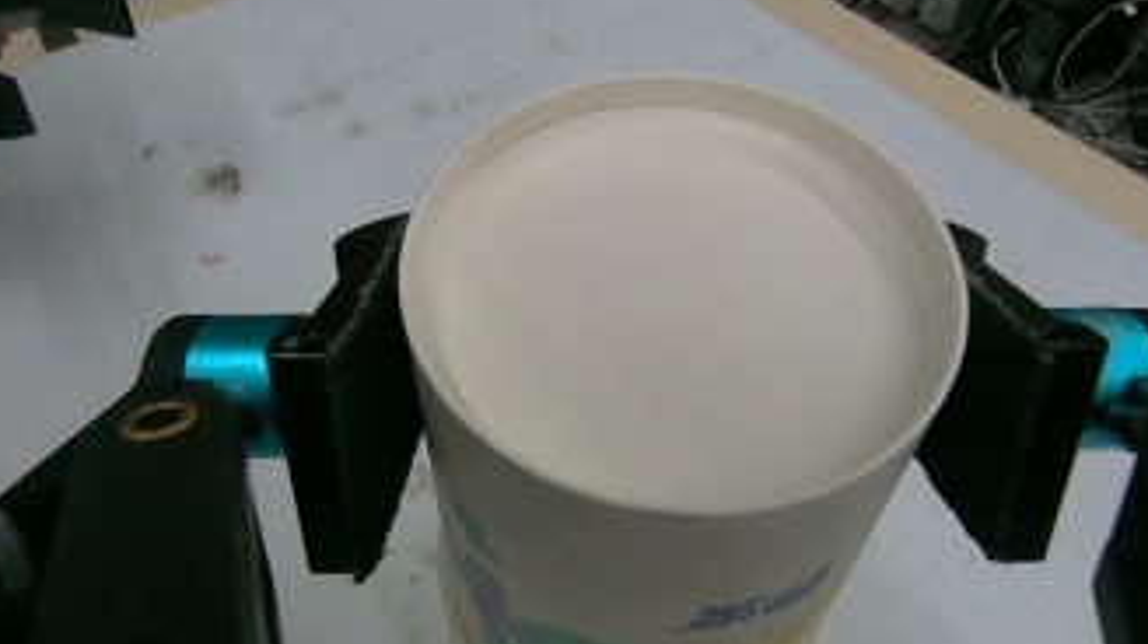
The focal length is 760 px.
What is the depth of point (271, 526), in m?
0.272
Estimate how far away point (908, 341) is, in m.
0.085
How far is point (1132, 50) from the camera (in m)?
1.406
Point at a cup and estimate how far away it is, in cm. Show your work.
Location: (673, 348)
Opposite edges: (421, 402), (939, 402)
Span in pixels = 939 - 421 = 518 px
Physical span ≈ 5.3 cm
Distance from the camera = focal length × physical span / span in pixels = 760 × 5.3 / 518 = 7.8 cm
